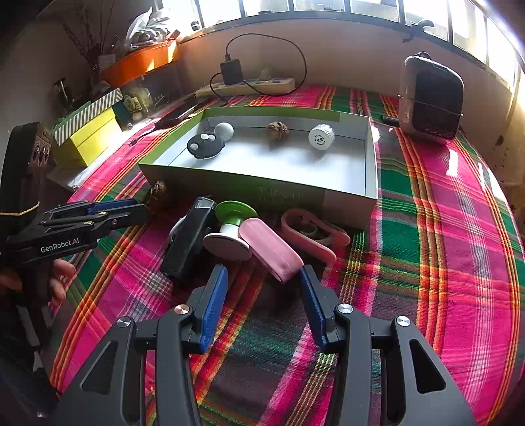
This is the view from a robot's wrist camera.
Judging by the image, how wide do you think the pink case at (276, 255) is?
18 millimetres
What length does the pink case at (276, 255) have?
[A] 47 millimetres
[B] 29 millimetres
A
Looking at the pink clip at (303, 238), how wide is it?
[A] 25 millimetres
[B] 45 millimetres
A
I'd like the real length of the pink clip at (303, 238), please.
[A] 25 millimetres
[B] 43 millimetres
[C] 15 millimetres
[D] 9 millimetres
B
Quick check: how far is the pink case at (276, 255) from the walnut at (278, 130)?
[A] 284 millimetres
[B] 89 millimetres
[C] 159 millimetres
C
